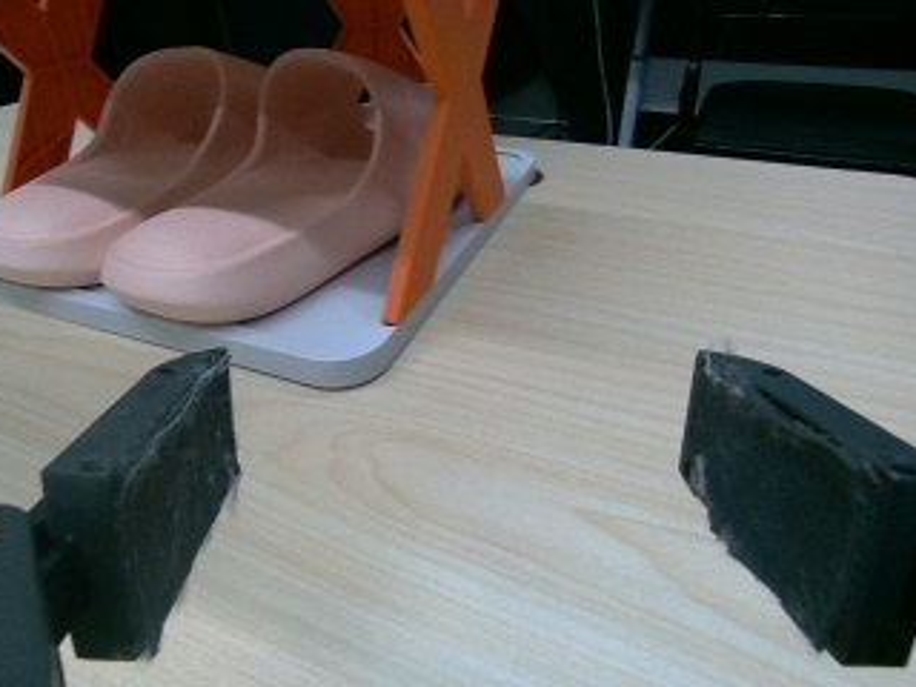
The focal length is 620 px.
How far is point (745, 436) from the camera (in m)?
0.081
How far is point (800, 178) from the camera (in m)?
0.386
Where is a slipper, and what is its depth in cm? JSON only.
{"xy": [173, 138], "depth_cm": 38.0}
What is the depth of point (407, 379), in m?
0.239
